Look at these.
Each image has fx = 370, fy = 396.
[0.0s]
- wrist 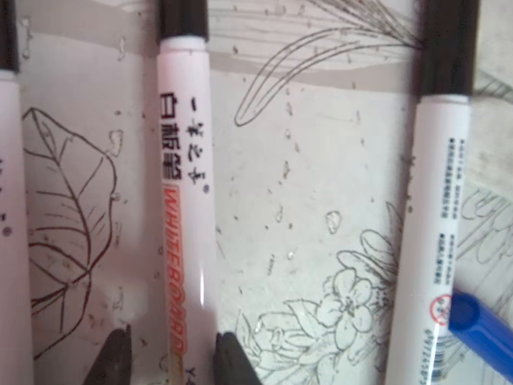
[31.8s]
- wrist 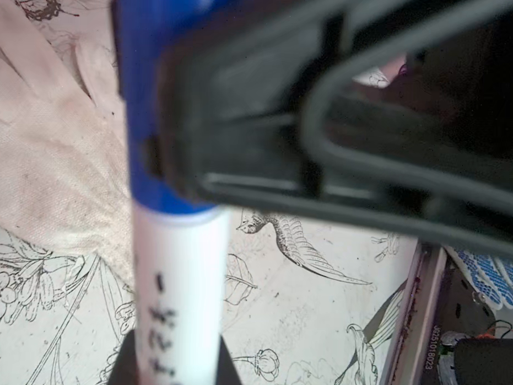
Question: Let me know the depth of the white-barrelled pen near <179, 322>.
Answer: 57 millimeters, roughly.

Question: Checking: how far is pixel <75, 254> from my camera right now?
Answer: The depth is 213 millimeters.

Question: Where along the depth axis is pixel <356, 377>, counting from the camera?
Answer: About 337 millimeters from the camera.

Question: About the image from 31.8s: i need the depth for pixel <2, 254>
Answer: Approximately 189 millimeters.

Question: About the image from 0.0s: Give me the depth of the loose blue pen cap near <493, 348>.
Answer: 145 millimeters from the camera.

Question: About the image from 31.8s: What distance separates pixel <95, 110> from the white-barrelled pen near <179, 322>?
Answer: 217 millimeters

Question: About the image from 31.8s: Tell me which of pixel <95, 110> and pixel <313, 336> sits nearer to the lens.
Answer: Pixel <95, 110> is closer.

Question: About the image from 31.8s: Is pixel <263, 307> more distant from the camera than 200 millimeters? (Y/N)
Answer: Y

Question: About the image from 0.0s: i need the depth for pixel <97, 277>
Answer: Around 97 millimeters.

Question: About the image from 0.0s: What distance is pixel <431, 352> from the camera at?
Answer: Depth: 131 millimeters.

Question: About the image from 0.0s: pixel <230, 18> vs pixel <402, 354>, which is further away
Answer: That would be pixel <402, 354>.

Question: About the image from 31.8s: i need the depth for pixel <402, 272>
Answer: Looks like 417 millimeters.

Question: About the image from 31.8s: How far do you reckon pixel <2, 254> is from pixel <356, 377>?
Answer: Approximately 279 millimeters.

